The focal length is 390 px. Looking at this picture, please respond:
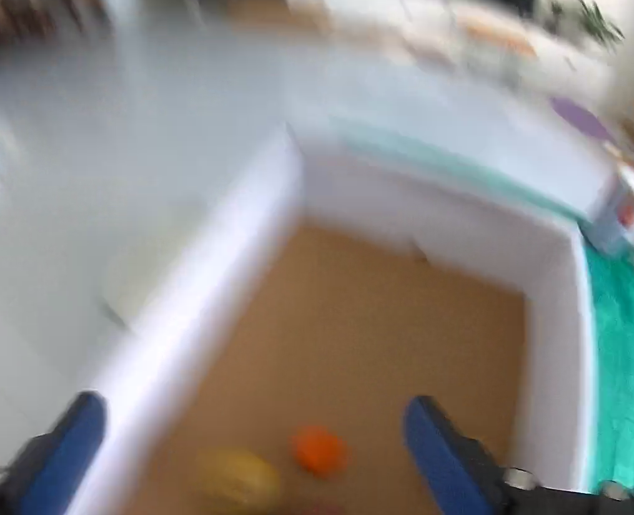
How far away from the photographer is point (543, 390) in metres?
0.28

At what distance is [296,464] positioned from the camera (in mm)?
265

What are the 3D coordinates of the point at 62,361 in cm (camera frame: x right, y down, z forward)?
(-28.2, 11.4, 35.2)

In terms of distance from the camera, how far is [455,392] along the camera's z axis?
31.6cm

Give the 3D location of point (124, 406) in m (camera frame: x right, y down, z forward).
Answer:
(-0.130, 0.102, 0.226)

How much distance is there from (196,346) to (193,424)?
2.65 inches

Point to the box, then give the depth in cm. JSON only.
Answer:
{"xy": [196, 276], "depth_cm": 27.6}

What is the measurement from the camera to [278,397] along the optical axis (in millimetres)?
301

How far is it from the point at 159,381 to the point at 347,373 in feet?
0.51

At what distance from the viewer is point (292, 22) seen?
2.28m

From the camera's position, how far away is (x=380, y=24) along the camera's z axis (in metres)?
2.31

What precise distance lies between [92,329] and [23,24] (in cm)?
405.4

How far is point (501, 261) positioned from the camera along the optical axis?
374 millimetres

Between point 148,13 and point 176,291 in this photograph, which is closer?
point 176,291

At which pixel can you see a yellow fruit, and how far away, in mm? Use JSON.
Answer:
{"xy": [238, 481], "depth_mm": 226}

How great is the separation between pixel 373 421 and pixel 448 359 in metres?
0.10

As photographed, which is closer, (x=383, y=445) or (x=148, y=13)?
(x=383, y=445)

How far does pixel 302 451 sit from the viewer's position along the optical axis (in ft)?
0.88

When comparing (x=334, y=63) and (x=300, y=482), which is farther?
(x=334, y=63)
